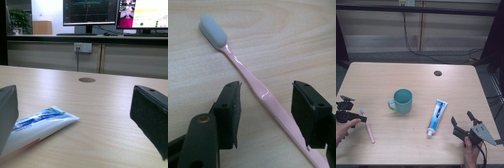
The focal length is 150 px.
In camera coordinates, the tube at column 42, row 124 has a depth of 19.3 cm.
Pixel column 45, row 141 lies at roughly 19.3 cm from the camera.
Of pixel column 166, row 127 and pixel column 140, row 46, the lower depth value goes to pixel column 166, row 127.
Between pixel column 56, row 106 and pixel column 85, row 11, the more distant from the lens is pixel column 85, row 11.
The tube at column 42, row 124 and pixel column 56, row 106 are 9.7 cm apart.
